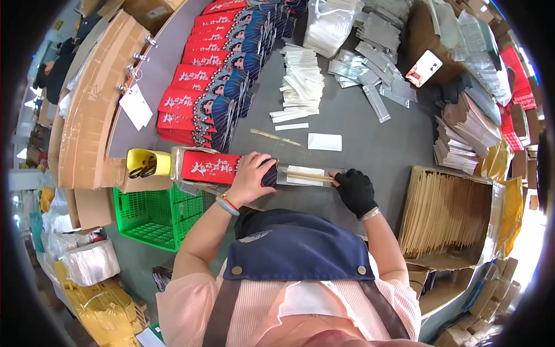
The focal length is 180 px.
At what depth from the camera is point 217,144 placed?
46.2 centimetres

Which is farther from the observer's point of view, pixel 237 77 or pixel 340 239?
pixel 237 77

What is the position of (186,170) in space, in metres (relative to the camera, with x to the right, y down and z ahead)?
(-0.268, -0.004, 0.468)

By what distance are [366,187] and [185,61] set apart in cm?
66.7

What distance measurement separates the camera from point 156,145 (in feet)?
1.67

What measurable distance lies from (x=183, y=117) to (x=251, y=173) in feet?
0.88

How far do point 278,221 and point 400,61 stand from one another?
62.9 centimetres

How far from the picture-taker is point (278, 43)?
472mm

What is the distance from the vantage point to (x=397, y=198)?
44.0 centimetres

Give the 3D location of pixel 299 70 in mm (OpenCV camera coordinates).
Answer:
(57, -279, 433)

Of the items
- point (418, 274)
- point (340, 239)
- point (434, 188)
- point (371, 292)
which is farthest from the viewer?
point (418, 274)

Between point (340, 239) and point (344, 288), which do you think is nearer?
point (344, 288)

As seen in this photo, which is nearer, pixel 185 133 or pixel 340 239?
pixel 340 239

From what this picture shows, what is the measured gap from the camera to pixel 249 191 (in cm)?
39.8

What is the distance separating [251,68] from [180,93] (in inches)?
9.05

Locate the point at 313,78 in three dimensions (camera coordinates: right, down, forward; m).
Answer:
(0.094, -0.254, 0.434)

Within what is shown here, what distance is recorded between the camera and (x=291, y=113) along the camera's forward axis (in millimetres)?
472

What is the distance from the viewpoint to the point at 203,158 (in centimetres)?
47.6

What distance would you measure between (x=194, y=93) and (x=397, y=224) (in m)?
0.73

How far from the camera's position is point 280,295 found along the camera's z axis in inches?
7.27

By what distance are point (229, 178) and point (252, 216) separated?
0.401 feet

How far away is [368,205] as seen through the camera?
37.1 cm

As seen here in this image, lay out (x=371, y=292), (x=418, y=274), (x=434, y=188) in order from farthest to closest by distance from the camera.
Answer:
(x=418, y=274) → (x=434, y=188) → (x=371, y=292)
